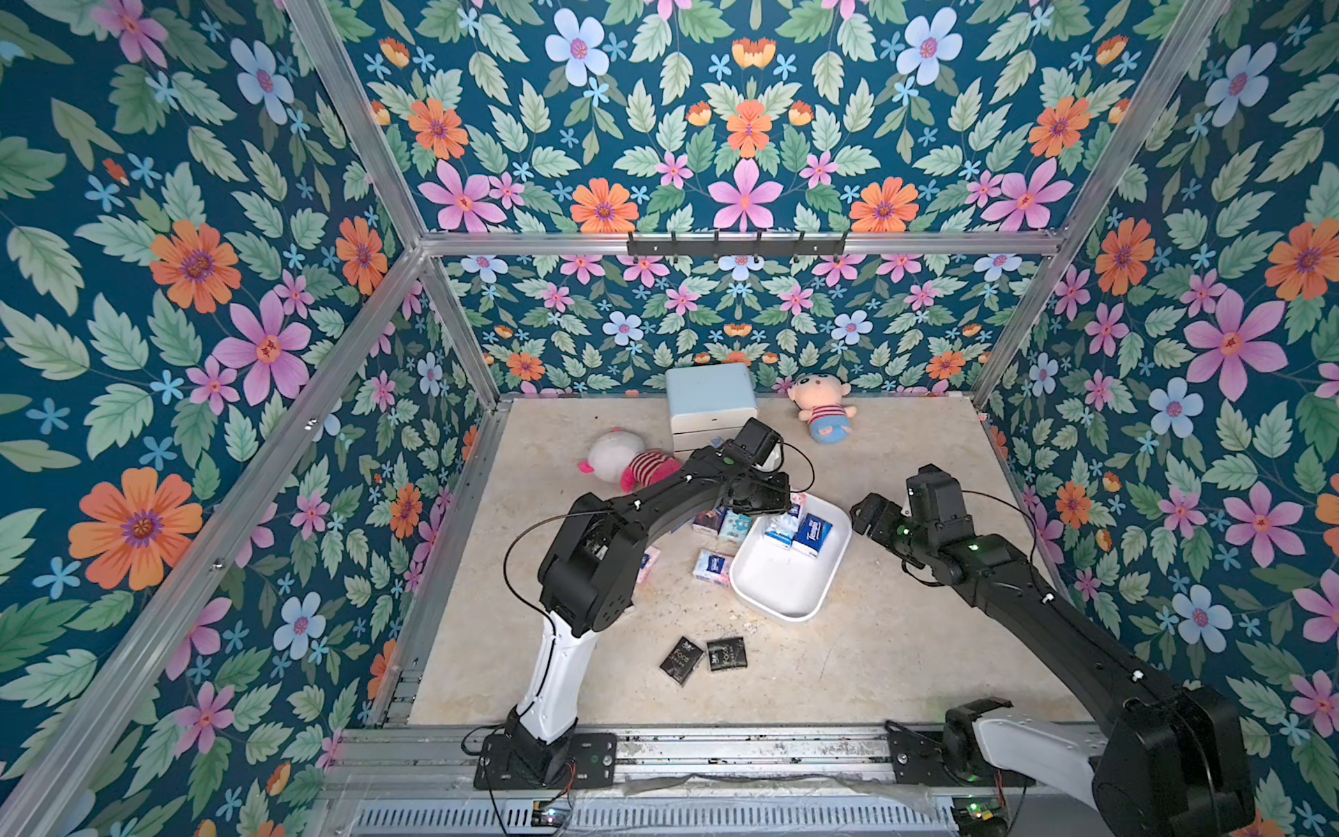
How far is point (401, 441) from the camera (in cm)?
94.3
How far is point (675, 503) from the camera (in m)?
0.614
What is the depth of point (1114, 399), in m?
0.864
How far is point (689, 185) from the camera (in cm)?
88.4
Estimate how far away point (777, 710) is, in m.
0.802
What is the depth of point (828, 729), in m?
0.787
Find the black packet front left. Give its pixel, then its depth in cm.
(684, 655), 83.0 cm
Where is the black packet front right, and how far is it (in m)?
(724, 653), 0.833 m
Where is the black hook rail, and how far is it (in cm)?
(674, 248), 93.9 cm
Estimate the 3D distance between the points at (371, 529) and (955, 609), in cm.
101.8
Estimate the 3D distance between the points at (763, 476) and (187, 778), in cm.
77.8
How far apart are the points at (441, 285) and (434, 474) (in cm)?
38.2
